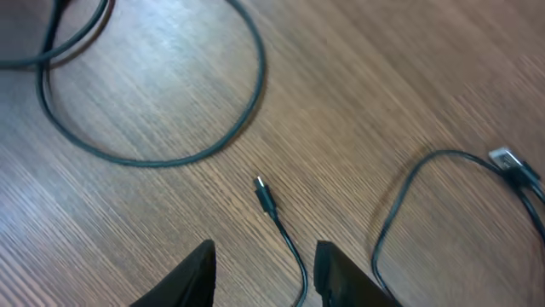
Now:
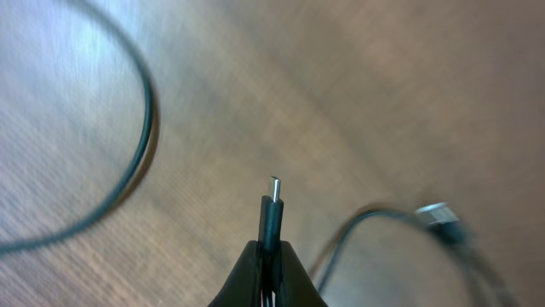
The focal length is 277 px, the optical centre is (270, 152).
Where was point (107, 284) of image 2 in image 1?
[227, 196]
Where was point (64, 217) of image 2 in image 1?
[198, 145]
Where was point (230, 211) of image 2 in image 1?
[320, 147]
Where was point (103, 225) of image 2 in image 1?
[224, 153]
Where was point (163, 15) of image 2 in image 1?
out of view
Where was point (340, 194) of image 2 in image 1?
[413, 138]
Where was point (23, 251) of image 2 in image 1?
[171, 168]
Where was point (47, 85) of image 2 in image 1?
[187, 48]
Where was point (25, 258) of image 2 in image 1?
[173, 173]
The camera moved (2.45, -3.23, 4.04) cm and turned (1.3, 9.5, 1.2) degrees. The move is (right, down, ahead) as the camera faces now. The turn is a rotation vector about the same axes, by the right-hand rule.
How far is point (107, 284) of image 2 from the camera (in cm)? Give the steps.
Same point in image 1: (227, 196)
Lens distortion: small
Corrected for the turn = (227, 196) rotated by (-1.3, -9.5, -1.2) degrees = (179, 206)
Shift in y = 206 - 284 = -78 px
Pixels from centre = 206 - 152 = 54 px
Depth = (focal length * move down - pixels from centre * move ahead) / shift = (277 * (-3.23) - 54 * 4.04) / (-78) = (-894.71 - 218.16) / (-78) = -1112.87 / (-78) = 14.3 cm
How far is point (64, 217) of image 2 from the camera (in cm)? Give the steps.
Same point in image 1: (198, 145)
Lens distortion: small
Corrected for the turn = (198, 145) rotated by (-1.3, -9.5, -1.2) degrees = (146, 153)
Shift in x = 146 - 64 = 82 px
Pixels from centre = 146 - 270 = -124 px
Depth = (focal length * move right - pixels from centre * move ahead) / shift = (277 * 2.45 - (-124) * 4.04) / 82 = (678.65 - (-500.96)) / 82 = 1179.61 / 82 = 14.4 cm
